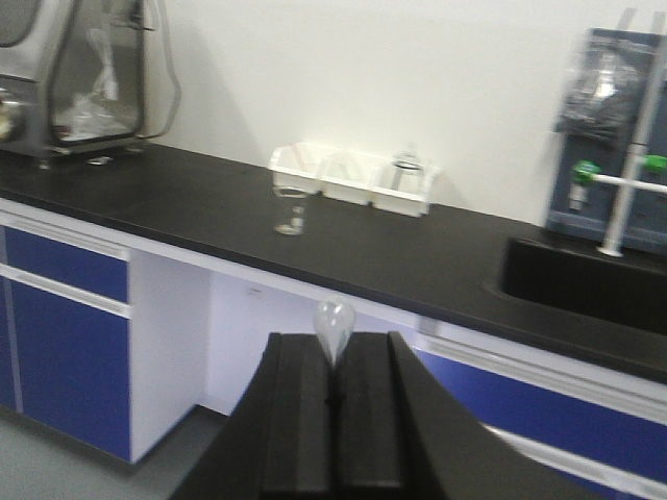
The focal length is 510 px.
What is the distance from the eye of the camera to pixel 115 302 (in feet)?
3.987

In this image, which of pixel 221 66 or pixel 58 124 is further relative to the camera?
pixel 221 66

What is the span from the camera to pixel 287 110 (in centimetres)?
170.1

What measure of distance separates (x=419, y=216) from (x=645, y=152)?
572mm

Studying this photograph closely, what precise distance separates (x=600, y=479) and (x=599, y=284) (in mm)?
535

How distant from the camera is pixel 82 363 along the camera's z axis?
1.312m

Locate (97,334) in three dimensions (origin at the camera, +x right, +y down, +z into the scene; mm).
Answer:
(-574, 245, 1264)

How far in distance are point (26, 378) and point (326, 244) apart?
94.5 cm

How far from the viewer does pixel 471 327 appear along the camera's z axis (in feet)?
2.940

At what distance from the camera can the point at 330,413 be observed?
0.091 metres

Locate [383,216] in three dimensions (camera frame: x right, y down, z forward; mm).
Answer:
(136, -49, 1399)

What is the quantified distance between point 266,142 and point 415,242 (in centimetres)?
75.9

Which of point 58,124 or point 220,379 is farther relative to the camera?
point 220,379

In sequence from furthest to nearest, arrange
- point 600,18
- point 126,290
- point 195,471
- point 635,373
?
1. point 600,18
2. point 126,290
3. point 635,373
4. point 195,471

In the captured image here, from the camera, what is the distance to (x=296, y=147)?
1637 mm

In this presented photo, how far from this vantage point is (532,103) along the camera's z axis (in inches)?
56.89

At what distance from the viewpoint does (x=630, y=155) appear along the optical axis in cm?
126.7

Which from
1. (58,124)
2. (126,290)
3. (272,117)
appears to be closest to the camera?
(126,290)

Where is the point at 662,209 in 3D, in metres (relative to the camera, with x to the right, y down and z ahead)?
(0.850, -0.064, 1.343)

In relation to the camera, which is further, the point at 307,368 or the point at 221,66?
the point at 221,66

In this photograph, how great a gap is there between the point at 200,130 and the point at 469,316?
4.217ft

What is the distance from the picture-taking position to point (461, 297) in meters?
0.960

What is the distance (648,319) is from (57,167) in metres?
1.587
